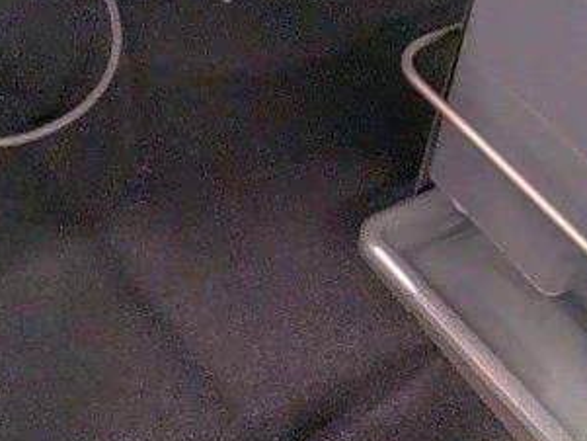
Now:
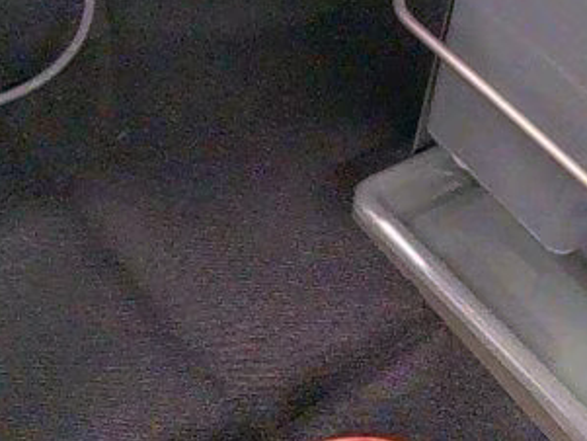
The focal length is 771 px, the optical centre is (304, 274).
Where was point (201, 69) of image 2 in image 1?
[217, 107]
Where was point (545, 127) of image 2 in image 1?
[537, 181]
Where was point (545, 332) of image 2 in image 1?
[535, 365]
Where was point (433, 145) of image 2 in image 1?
[434, 187]
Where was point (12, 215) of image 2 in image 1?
[39, 244]
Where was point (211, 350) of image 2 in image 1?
[224, 375]
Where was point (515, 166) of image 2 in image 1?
[510, 214]
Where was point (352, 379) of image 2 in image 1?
[355, 405]
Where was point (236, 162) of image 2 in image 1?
[249, 198]
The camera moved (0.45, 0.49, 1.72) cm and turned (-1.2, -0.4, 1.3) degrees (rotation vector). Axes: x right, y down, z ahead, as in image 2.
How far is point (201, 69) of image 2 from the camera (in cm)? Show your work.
Same point in image 1: (217, 107)
Lens distortion: small
Corrected for the turn = (217, 107) rotated by (1.2, 0.4, -1.3) degrees = (218, 92)
Shift in y = 92 - 69 = 23 px
Pixels from centre = 92 - 274 = -182 px
Depth = (focal length · move down - pixels from centre · move ahead) / shift = (771 · 0.49 - (-182) · 1.72) / 23 = (377.79 - (-313.04)) / 23 = 690.83 / 23 = 30.0 cm
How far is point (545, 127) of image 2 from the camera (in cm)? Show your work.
Same point in image 1: (537, 181)
Lens distortion: small
Corrected for the turn = (537, 181) rotated by (1.2, 0.4, -1.3) degrees = (541, 159)
Shift in y = 159 - 127 = 32 px
Pixels from centre = 159 - 274 = -115 px
Depth = (focal length · move down - pixels from centre · move ahead) / shift = (771 · 0.49 - (-115) · 1.72) / 32 = (377.79 - (-197.8)) / 32 = 575.59 / 32 = 18.0 cm
